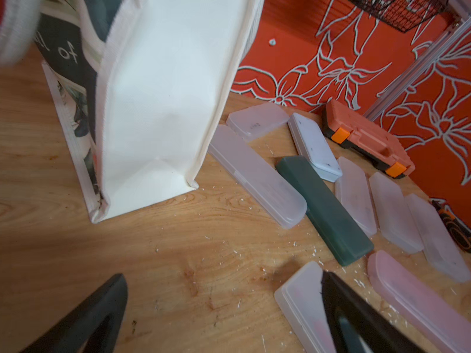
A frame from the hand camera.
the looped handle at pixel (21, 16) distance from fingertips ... 21.9 cm
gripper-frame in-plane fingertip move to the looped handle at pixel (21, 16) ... left 14.7 cm, up 11.7 cm
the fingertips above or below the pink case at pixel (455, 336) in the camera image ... above
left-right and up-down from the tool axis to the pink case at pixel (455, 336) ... right 33.3 cm, down 23.9 cm
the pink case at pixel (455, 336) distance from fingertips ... 42.0 cm
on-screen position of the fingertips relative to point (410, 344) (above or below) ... above
